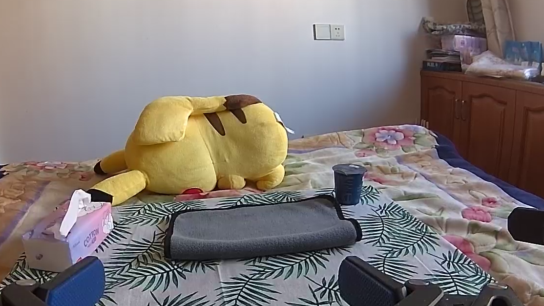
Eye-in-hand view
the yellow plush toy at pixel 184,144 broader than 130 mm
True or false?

true

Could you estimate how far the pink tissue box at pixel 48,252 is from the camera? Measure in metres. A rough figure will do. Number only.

0.46

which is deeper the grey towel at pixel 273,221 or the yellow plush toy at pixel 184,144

yellow plush toy

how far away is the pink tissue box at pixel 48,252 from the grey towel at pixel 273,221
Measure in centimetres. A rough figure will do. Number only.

35

